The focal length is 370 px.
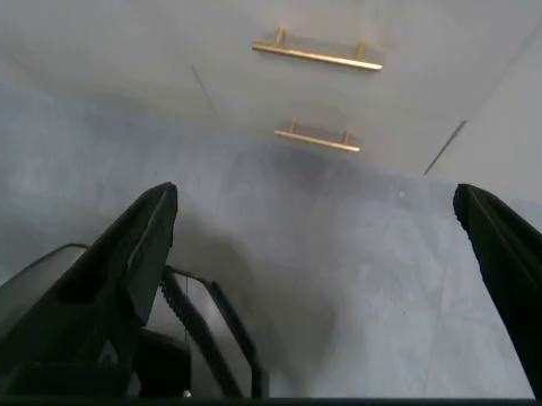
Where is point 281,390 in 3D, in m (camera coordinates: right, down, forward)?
(0.022, 0.377, 0.746)

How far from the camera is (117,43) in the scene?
564mm

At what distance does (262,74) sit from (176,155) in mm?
400

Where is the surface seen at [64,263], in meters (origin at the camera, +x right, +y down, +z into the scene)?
(-0.314, 0.092, 0.584)

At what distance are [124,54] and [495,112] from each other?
1.789ft

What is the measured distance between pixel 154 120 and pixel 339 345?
655 mm

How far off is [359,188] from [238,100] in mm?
328

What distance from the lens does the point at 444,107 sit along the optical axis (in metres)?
0.48

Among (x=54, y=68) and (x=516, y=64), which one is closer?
(x=516, y=64)

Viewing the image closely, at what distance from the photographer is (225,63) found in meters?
0.53

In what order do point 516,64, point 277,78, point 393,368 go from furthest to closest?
point 393,368, point 277,78, point 516,64

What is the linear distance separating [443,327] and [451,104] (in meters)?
0.46

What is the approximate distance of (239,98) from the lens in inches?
24.58

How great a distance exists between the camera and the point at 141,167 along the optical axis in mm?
878

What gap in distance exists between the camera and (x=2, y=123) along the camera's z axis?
3.146 feet

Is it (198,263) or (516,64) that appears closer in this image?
(516,64)

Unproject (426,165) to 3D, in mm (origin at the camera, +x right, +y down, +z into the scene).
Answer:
(284, -69, 664)

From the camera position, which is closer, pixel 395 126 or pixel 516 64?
pixel 516 64

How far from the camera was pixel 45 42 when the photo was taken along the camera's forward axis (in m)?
0.63

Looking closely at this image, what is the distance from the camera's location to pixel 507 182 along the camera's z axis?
0.64 meters

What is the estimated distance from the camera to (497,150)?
550 millimetres

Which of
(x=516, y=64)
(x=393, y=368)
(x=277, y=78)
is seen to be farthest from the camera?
(x=393, y=368)

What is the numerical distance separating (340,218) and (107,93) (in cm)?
54.1
